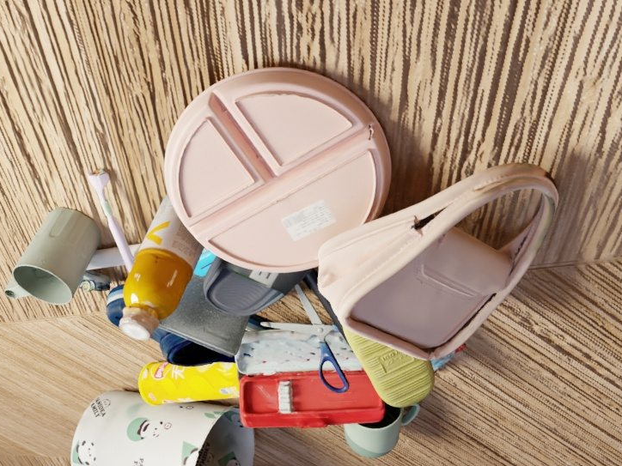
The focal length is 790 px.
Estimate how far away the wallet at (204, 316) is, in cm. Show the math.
Edge pixels: (160, 322), (235, 353)
Physical size ≈ 10.8 cm
Apparent size = √((235 − 160)² + (353 − 322)²) = 81 px
Distance from the camera = focal length × physical size ÷ apparent size = 790 × 10.8 ÷ 81 = 105.3 cm
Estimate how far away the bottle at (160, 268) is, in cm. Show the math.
Edge pixels: (182, 223), (127, 335)
Physical size ≈ 14.3 cm
Apparent size = √((182 − 127)² + (335 − 223)²) = 125 px
Distance from the camera = focal length × physical size ÷ apparent size = 790 × 14.3 ÷ 125 = 90.4 cm
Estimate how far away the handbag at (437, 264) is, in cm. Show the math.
Edge pixels: (325, 298), (558, 193)
Physical size ≈ 25.4 cm
Apparent size = √((558 − 325)² + (298 − 193)²) = 256 px
Distance from the camera = focal length × physical size ÷ apparent size = 790 × 25.4 ÷ 256 = 78.4 cm
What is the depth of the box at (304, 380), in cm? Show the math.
Edge pixels: (239, 404), (384, 404)
Physical size ≈ 19.9 cm
Apparent size = 384 − 239 = 145 px
Distance from the camera = focal length × physical size ÷ apparent size = 790 × 19.9 ÷ 145 = 108.4 cm
